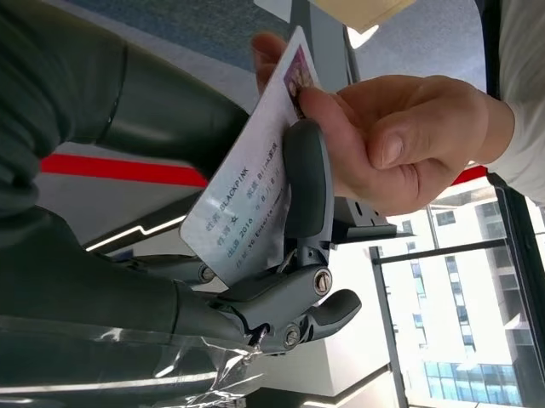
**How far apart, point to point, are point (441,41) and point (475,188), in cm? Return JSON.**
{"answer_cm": 189.3}

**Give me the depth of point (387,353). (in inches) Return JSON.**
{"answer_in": 144.3}

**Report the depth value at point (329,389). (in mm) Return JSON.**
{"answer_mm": 2967}

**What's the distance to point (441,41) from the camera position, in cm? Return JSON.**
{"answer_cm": 201.1}

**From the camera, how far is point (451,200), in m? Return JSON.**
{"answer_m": 3.566}

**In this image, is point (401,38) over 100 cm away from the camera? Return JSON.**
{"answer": true}

